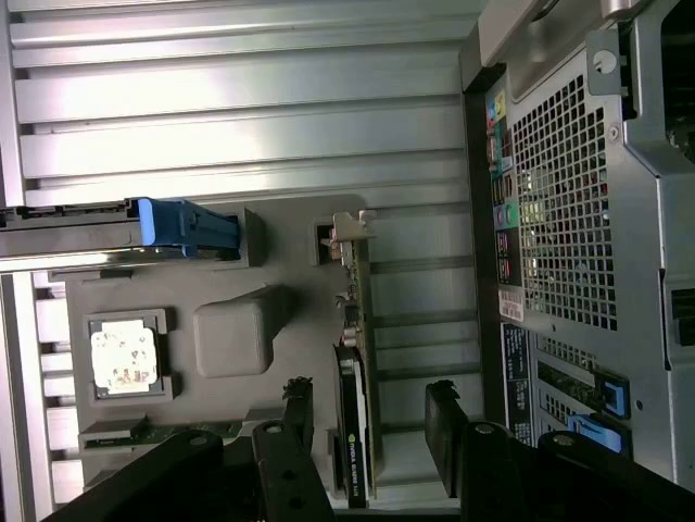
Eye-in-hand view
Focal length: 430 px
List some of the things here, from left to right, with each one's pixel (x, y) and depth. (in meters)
computer processor: [127, 355], 0.287 m
silver computer case: [601, 108], 0.171 m

